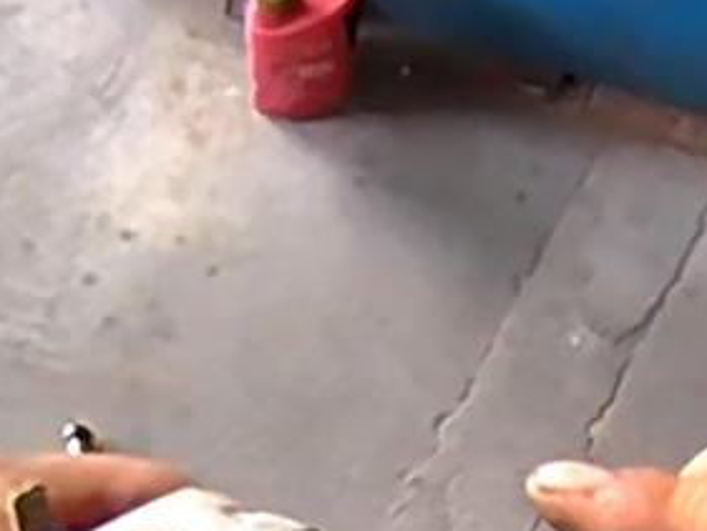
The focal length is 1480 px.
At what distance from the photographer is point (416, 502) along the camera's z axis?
53.98 inches

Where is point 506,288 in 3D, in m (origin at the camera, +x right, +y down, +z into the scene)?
(0.154, 0.023, 1.472)

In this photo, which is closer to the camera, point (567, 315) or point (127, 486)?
point (127, 486)

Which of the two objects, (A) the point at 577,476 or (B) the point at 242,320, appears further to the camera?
(B) the point at 242,320

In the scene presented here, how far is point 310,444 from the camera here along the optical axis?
1.416 meters

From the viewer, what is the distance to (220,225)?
4.954 feet

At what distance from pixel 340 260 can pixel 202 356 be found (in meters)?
0.167

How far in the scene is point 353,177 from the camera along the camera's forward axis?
1524mm

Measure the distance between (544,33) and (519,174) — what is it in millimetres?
157

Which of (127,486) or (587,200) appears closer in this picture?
(127,486)

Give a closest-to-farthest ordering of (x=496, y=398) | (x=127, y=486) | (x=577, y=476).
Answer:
(x=127, y=486), (x=577, y=476), (x=496, y=398)

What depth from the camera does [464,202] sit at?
5.021ft

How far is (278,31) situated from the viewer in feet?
4.645

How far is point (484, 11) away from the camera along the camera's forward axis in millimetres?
1499

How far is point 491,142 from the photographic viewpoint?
158.1cm

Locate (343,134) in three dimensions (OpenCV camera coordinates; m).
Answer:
(-0.010, -0.135, 1.546)

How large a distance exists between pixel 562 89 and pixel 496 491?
450 millimetres

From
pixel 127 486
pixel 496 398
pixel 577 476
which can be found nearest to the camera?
pixel 127 486

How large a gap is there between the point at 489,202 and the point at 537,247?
3.14 inches

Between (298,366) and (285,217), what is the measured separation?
0.511 ft

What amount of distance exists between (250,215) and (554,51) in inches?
13.91

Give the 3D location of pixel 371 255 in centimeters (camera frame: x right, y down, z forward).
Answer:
(1.8, -1.0, 148.7)

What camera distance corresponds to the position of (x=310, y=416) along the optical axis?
142.8 centimetres
